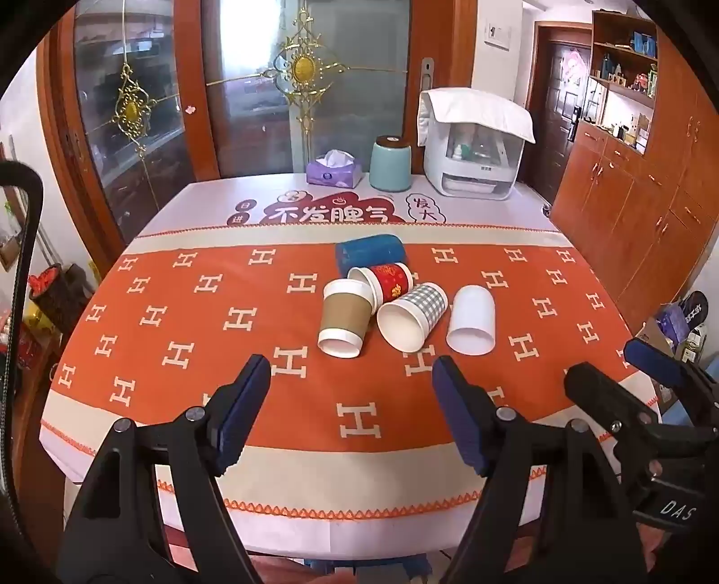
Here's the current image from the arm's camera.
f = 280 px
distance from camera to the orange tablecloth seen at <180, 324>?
38.3 centimetres
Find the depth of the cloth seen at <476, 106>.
52.8 centimetres
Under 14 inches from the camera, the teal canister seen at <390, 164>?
No
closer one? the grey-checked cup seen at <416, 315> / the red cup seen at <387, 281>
The grey-checked cup
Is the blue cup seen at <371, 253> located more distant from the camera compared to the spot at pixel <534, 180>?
No
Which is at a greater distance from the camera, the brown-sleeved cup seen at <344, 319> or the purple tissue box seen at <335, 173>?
The purple tissue box
